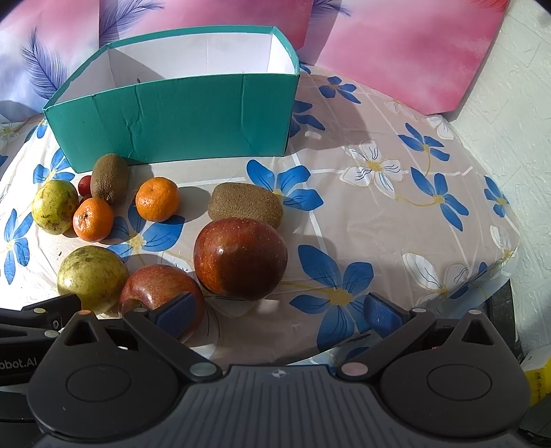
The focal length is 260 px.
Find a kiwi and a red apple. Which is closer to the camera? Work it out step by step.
Kiwi: pixel (232, 200), depth ≈ 21.8 cm
Red apple: pixel (240, 257), depth ≈ 16.3 cm
Comparison: 16.3 < 21.8
Answer: red apple
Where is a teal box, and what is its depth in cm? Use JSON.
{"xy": [201, 92], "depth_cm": 19.9}
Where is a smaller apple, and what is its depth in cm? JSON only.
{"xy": [85, 182], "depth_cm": 22.7}
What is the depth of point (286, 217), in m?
0.257
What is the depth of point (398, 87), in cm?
41.9
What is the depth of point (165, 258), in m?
0.221
